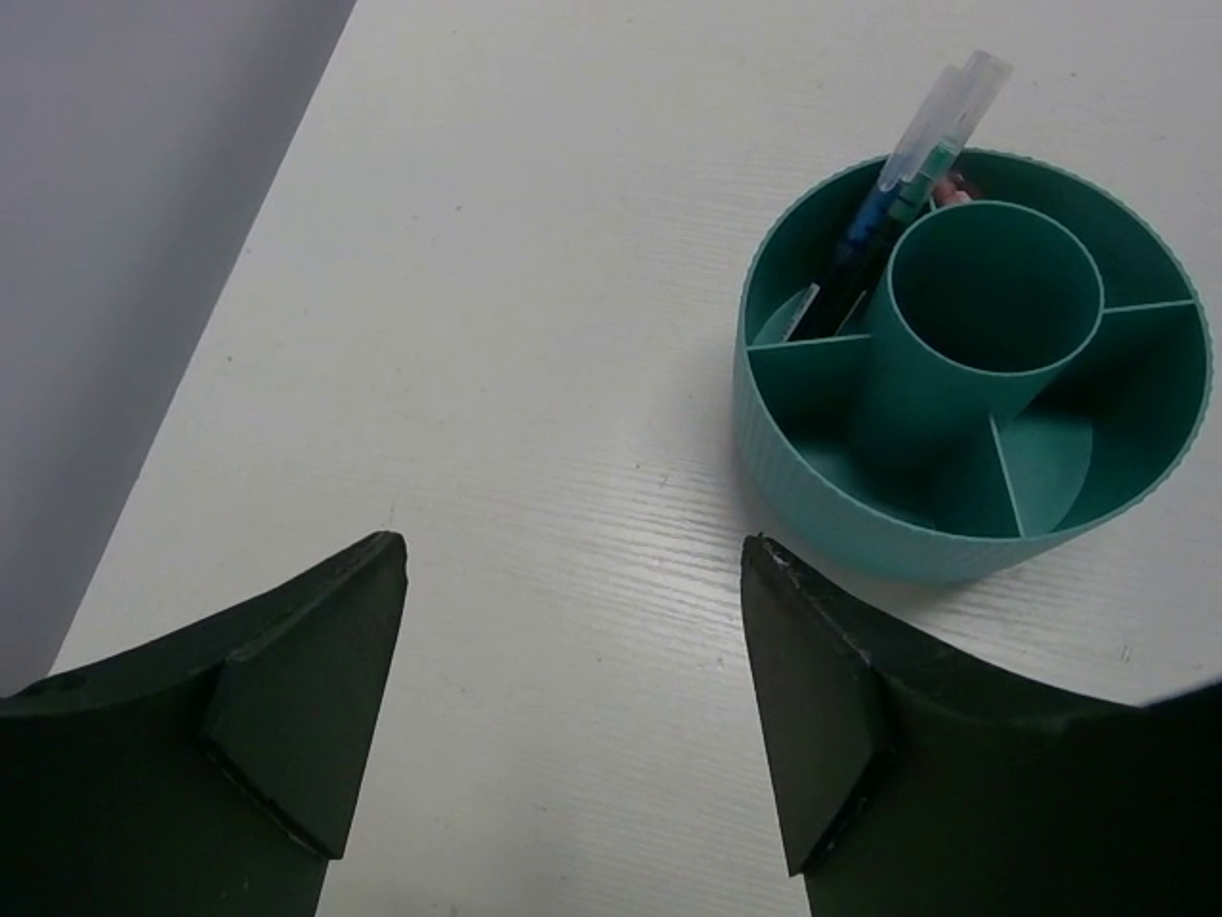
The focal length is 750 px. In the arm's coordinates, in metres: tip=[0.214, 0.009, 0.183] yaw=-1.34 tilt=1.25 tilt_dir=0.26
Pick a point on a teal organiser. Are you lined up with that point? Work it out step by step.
Teal organiser: at (1012, 392)
Where the gripper would land if it went straight down: (618, 657)
Error right in the picture ≈ 0.125 m
Error up in the picture ≈ 0.063 m
Picture right, in the arm's axes = (cos(yaw), sin(yaw)) = (cos(-1.34), sin(-1.34)) = (0.229, -0.973)
Picture up, in the arm's axes = (-sin(yaw), cos(yaw)) = (0.973, 0.229)
Move = error right × picture right + error up × picture up = 0.125 × (0.229, -0.973) + 0.063 × (0.973, 0.229) = (0.090, -0.107) m
Goal = tip + move = (0.214, 0.009) + (0.090, -0.107) = (0.304, -0.098) m
Distance to move = √(0.090² + (-0.107)²) = 0.140 m
Lined up (within 0.02 m)? 0.140 ≥ 0.02, so no
